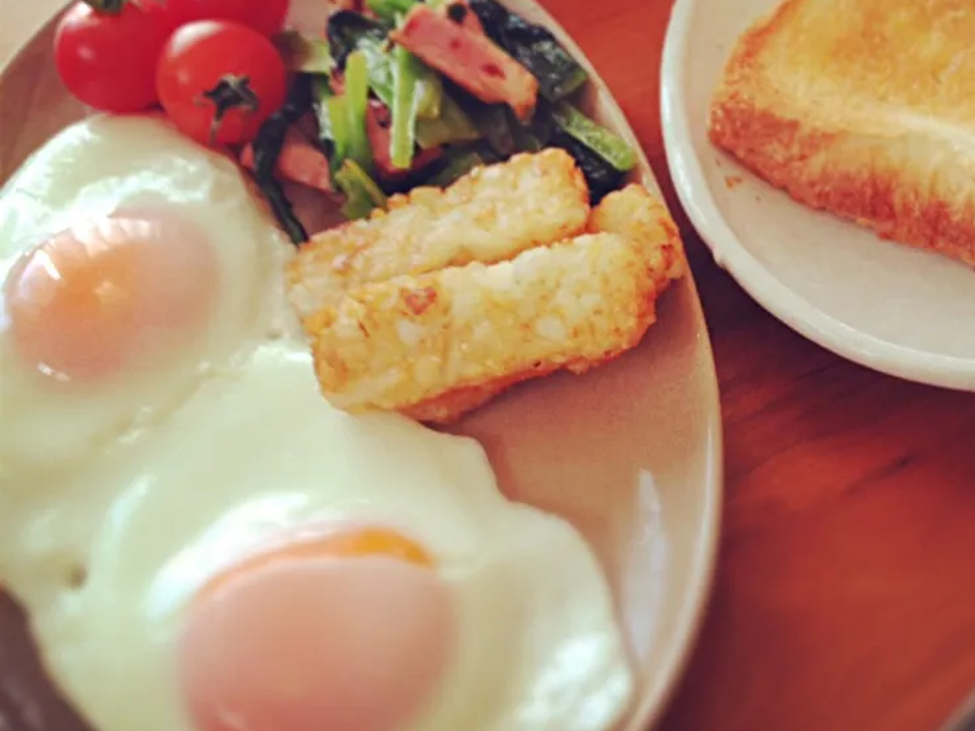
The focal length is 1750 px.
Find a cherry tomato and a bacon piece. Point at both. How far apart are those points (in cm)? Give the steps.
Cherry tomato: pixel (110, 47), depth ≈ 41.8 cm
Bacon piece: pixel (468, 60), depth ≈ 41.3 cm
Gap across the image ≈ 8.6 cm
Depth gap = 41.8 − 41.3 = 0.5 cm
Distance = √(gap across the image² + depth gap²) = √(8.6² + 0.5²) = 8.6 cm
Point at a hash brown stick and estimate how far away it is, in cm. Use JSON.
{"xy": [483, 324], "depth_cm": 36.5}
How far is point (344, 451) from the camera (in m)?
0.364
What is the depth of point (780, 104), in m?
0.407
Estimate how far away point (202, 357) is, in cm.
38.4
